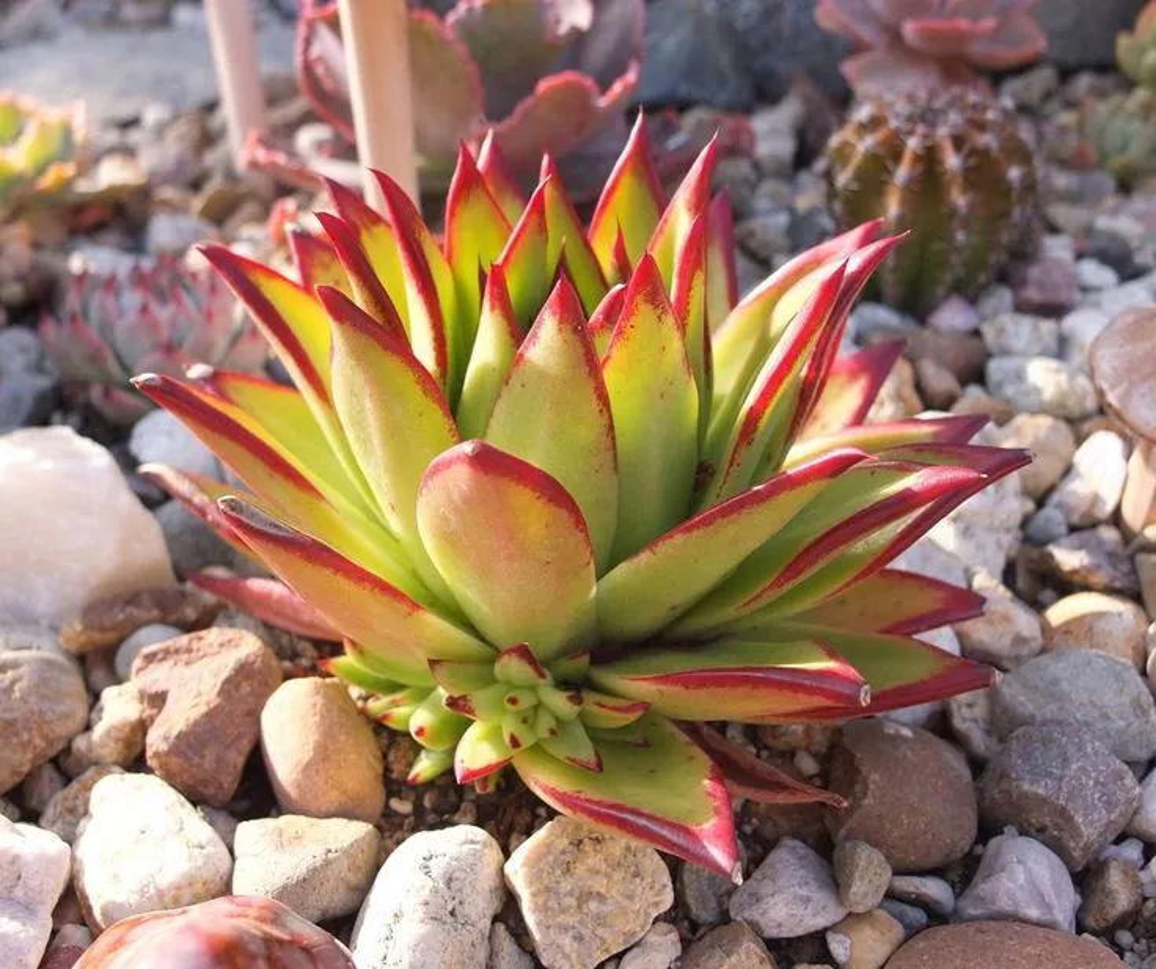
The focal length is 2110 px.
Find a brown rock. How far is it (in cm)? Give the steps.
Position in the image: (1002, 947)
Edges: (899, 950), (1122, 963)
Size in pixels = √((1122 − 899)² + (963 − 950)²) = 223 px
Real size ≈ 3.6 cm
Depth = focal length × real size / size in pixels = 2110 × 3.6 / 223 = 34.1 cm
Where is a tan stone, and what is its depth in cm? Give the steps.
Position in the image: (321, 753)
Edges: (283, 683), (360, 820)
Size in pixels = √((360 − 283)² + (820 − 683)²) = 157 px
Real size ≈ 2.7 cm
Depth = focal length × real size / size in pixels = 2110 × 2.7 / 157 = 36.3 cm
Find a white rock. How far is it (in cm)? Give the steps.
Position in the image: (145, 851)
Edges: (77, 837), (231, 869)
Size in pixels = √((231 − 77)² + (869 − 837)²) = 157 px
Real size ≈ 2.6 cm
Depth = focal length × real size / size in pixels = 2110 × 2.6 / 157 = 34.9 cm
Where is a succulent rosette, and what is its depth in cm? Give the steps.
Position in the image: (583, 490)
Edges: (143, 377), (985, 672)
Size in pixels = √((985 − 143)² + (672 − 377)²) = 892 px
Real size ≈ 14.7 cm
Depth = focal length × real size / size in pixels = 2110 × 14.7 / 892 = 34.8 cm
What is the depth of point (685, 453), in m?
0.35
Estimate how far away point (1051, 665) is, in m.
0.40
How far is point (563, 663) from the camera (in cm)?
34.6
